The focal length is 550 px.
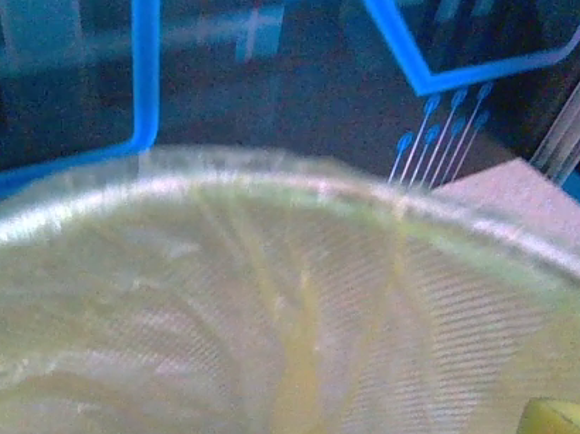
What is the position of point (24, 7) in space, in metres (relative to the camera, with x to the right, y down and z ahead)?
(-0.133, -0.105, 0.264)

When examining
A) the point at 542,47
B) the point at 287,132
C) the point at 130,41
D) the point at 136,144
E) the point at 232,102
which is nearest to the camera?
the point at 130,41

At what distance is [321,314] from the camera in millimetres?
194

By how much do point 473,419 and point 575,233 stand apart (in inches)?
19.73

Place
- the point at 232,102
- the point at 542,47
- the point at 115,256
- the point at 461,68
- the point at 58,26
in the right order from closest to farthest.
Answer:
the point at 115,256 < the point at 58,26 < the point at 232,102 < the point at 461,68 < the point at 542,47

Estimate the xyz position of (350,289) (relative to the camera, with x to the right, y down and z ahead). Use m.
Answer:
(0.019, 0.024, 0.185)

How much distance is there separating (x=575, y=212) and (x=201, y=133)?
47.5 centimetres

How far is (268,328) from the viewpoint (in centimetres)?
20.0

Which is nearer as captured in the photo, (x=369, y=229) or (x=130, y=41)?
(x=369, y=229)

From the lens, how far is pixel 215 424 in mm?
243

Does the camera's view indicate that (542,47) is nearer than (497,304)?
No

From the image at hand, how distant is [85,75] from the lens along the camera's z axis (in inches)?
12.11

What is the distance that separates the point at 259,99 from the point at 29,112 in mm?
162

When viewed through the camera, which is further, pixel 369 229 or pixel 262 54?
pixel 262 54

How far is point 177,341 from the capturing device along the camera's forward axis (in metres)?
0.198

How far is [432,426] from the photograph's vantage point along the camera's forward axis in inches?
8.26

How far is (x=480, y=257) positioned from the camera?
0.171 meters

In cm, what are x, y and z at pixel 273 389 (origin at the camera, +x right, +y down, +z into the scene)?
(-0.7, 7.0, 22.3)

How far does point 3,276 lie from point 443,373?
14.5 cm

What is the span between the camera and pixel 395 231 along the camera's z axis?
172 mm

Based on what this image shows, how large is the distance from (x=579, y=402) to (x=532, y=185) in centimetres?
55.7

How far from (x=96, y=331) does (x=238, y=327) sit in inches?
2.00

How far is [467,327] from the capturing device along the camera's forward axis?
18.0 cm
